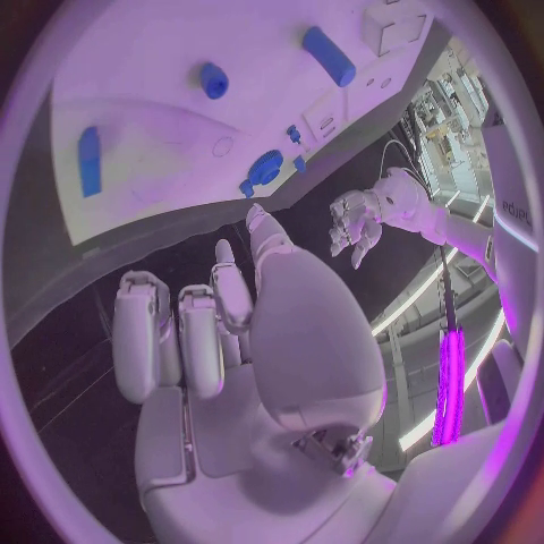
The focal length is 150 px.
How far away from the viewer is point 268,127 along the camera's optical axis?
14.5cm

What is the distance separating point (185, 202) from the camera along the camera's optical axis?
6.78 inches

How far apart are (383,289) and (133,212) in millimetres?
1492

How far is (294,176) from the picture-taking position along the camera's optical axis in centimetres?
37.2

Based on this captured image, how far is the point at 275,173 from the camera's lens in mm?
228

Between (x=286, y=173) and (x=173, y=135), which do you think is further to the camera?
(x=286, y=173)

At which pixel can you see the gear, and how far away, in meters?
[268,170], 0.209 meters

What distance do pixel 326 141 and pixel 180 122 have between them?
0.293 m

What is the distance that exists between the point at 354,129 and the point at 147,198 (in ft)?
1.372

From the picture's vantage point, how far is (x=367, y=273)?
103.0 cm

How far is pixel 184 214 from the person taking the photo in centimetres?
20.9

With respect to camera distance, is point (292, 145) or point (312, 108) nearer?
point (312, 108)

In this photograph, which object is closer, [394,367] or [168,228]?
[168,228]

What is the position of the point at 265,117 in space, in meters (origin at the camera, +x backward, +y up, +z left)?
(-0.119, 0.120, 0.001)

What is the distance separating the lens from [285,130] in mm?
169

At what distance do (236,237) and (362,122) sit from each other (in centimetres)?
66.2

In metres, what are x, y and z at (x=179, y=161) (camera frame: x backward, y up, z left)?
(-0.112, 0.081, 0.080)

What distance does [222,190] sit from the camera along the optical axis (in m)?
0.215
